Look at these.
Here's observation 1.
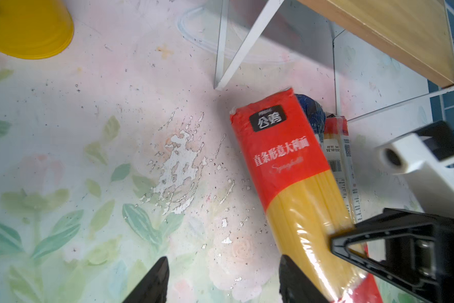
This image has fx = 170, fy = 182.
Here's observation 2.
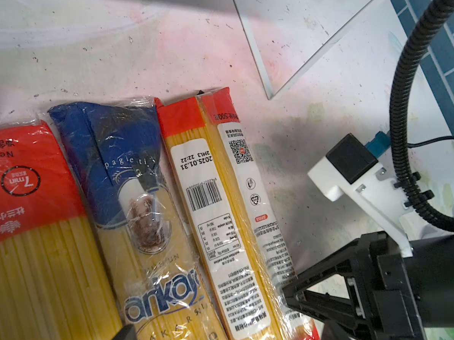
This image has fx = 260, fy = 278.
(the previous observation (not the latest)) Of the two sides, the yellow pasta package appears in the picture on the right.
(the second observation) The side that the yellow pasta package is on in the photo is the left.
